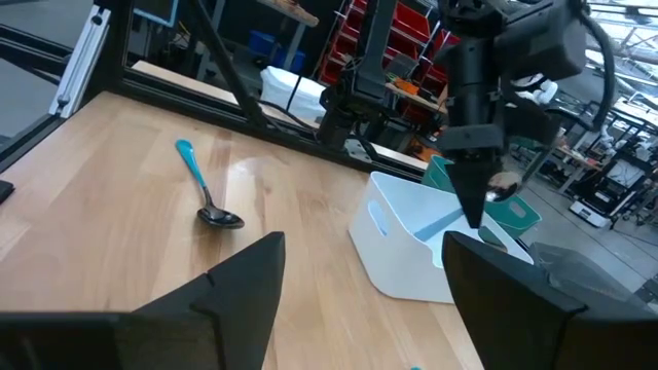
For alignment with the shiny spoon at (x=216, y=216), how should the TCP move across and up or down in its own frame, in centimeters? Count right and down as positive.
(-12.3, 8.6)

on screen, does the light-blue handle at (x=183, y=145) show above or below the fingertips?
above

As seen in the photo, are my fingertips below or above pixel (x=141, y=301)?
above

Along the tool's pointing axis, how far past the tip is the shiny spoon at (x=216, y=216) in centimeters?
19.7

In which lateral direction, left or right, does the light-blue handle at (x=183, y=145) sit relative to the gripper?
left

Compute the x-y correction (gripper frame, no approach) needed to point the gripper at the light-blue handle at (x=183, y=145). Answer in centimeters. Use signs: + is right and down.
(-20.4, 4.6)

